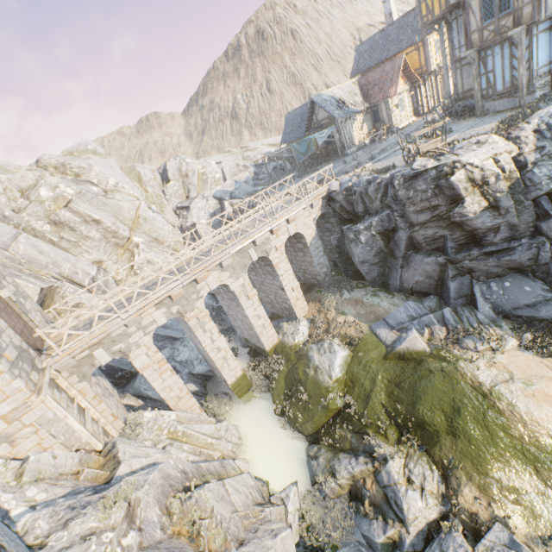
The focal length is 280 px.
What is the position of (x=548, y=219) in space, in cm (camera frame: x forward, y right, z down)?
(1180, 1164, -242)

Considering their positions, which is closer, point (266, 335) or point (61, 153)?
point (266, 335)

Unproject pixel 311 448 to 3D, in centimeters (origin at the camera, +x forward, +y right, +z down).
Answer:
(1230, 159, 770)

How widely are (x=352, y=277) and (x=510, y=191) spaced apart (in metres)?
9.76

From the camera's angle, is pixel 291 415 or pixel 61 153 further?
pixel 61 153

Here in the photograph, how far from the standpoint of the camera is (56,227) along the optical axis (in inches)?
919

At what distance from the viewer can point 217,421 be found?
15.4 meters

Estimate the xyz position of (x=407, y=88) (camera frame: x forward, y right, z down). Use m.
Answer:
(29.22, 13.92, -19.86)

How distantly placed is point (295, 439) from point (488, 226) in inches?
534

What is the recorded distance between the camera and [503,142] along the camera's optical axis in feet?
39.5

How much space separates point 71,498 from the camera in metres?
6.95

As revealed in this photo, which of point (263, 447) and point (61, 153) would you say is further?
point (61, 153)

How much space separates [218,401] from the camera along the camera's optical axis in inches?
669

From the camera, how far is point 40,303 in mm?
16797

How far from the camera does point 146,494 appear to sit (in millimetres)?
7340

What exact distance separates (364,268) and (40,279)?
21127 mm

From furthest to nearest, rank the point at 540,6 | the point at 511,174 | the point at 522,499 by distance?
the point at 540,6 > the point at 511,174 > the point at 522,499

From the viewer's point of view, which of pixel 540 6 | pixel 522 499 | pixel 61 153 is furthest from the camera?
pixel 61 153

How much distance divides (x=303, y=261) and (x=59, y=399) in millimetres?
14998

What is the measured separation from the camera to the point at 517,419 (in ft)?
32.2

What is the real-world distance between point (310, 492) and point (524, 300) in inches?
503

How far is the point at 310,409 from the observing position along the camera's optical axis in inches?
531

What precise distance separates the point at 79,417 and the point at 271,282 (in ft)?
39.0
